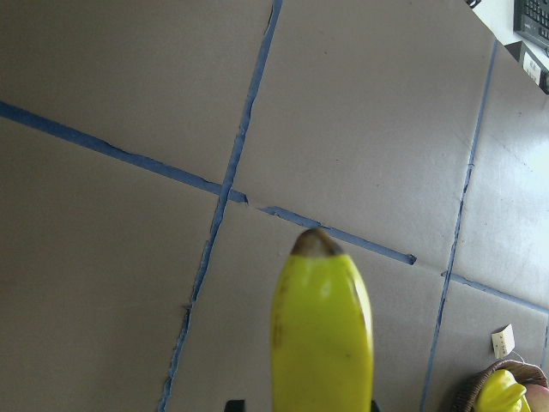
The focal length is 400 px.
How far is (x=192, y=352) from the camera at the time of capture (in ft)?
1.184

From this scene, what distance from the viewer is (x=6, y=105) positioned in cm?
27.4

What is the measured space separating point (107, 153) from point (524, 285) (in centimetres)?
76.0

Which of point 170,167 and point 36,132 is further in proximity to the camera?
point 170,167

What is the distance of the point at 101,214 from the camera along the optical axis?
31.2 centimetres

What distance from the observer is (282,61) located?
40.7 centimetres

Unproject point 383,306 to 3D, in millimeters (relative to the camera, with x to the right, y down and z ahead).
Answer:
(140, 126, 512)

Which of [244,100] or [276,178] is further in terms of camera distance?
[276,178]

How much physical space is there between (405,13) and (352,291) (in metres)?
0.495

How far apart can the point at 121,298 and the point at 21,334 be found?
0.233 feet

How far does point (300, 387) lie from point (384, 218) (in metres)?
0.403

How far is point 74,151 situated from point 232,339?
21.9 cm

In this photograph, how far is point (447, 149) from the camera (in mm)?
583

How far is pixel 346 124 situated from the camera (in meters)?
0.463

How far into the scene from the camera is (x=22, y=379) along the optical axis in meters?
0.285

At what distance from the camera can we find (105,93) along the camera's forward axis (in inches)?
12.26

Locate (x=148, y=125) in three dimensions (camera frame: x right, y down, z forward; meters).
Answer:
(-0.105, -0.069, 0.331)

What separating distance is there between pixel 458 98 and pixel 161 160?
1.531 feet

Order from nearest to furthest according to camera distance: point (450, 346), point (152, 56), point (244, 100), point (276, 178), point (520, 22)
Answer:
point (152, 56)
point (244, 100)
point (276, 178)
point (450, 346)
point (520, 22)

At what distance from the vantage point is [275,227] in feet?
1.343

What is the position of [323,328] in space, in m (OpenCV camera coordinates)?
(0.016, 0.038, 0.128)

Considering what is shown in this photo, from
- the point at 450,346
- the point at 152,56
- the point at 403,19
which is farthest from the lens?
the point at 450,346

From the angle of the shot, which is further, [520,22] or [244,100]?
[520,22]
